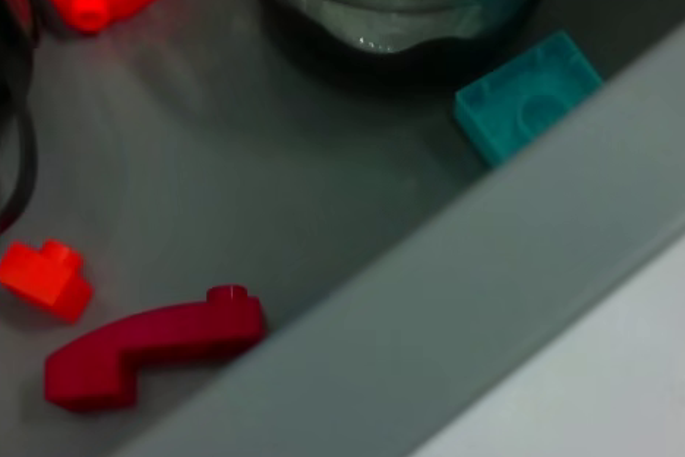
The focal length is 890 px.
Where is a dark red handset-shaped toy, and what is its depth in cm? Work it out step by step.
Position in the image: (148, 349)
Edges: (46, 400), (257, 298)
Size in pixels = √((257 - 46)² + (400 - 298)²) = 234 px
True size ≈ 5.0 cm
Depth = focal length × true size / size in pixels = 890 × 5.0 / 234 = 19.0 cm
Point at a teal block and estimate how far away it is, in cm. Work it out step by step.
Position in the image: (526, 94)
Edges: (469, 135), (580, 52)
Size in pixels = √((580 - 469)² + (135 - 52)²) = 139 px
True size ≈ 3.5 cm
Depth = focal length × true size / size in pixels = 890 × 3.5 / 139 = 22.4 cm
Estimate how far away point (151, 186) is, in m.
0.221
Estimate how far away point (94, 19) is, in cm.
22.3
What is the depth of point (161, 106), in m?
0.226
